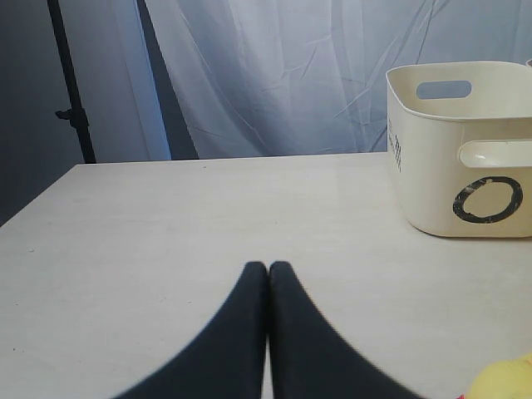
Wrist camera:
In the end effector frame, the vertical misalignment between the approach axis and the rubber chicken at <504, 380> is 119mm down.
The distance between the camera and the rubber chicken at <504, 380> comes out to 238mm.
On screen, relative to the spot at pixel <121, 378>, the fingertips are higher.
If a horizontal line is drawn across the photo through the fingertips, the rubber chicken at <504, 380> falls below it.
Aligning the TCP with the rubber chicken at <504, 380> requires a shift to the right.
